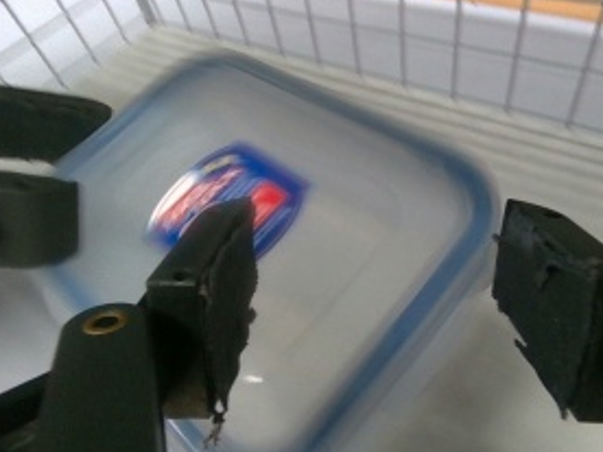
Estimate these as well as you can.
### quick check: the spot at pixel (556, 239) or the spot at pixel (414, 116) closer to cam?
The spot at pixel (556, 239).

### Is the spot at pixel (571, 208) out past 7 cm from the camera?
Yes.

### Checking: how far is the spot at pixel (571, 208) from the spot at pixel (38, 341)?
Roughly 21.7 cm.

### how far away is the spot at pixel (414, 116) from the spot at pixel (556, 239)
Roughly 14.8 cm.

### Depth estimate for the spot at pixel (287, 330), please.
Roughly 16.6 cm.

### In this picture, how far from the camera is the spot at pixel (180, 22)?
Roughly 30.7 cm.

